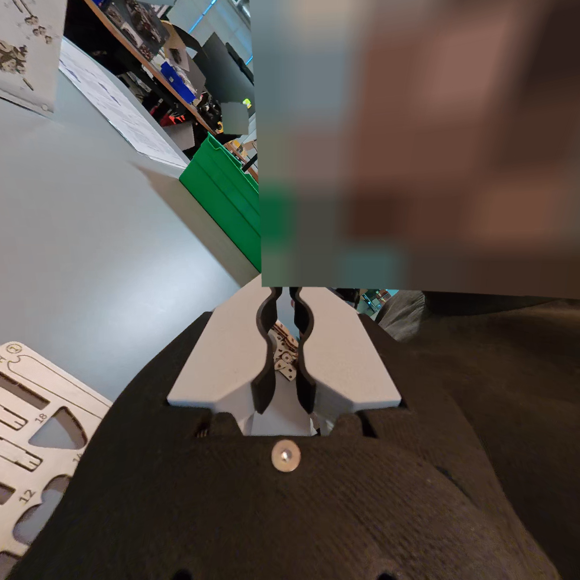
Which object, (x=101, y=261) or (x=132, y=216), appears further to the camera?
(x=132, y=216)

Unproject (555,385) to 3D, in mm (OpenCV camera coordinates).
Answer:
(201, 72, 184)

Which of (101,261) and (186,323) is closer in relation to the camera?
(101,261)

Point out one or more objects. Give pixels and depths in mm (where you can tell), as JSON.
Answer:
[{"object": "printed paper sheet", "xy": [125, 116]}, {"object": "green bin", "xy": [219, 201], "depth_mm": 469}]

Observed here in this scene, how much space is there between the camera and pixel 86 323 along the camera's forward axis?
143mm

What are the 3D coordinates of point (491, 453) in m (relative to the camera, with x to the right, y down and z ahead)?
(0.152, 0.124, 0.184)

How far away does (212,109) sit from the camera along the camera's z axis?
10.323 feet

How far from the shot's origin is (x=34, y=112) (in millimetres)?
238

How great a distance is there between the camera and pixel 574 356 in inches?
7.37

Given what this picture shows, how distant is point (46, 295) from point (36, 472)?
89 mm

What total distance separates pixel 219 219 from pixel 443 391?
0.48 meters

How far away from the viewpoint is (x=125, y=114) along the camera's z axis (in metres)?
0.47

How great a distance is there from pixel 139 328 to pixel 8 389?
74 mm

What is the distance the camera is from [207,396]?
0.215 ft

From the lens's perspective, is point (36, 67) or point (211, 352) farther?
point (36, 67)

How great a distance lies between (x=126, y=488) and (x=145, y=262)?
0.22 m

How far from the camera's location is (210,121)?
10.243ft

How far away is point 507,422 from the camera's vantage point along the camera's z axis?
186 millimetres
